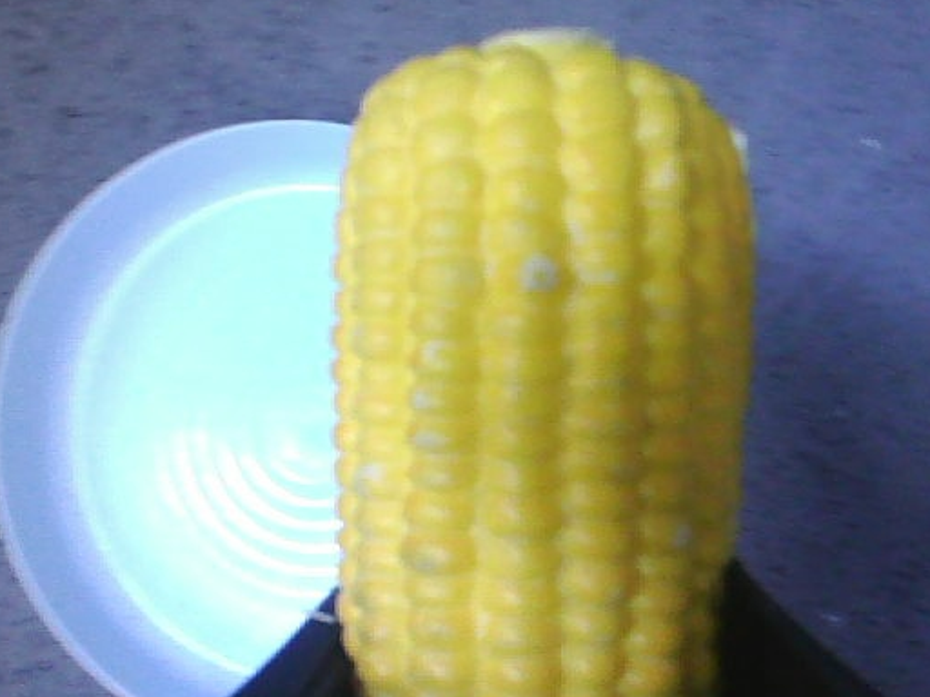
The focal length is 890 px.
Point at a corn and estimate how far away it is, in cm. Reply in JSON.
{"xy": [545, 231], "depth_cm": 8.4}
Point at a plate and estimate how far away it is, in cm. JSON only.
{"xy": [158, 422], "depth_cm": 28.0}
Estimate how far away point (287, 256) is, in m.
0.281
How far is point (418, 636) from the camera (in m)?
0.085
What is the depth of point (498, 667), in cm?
8.3
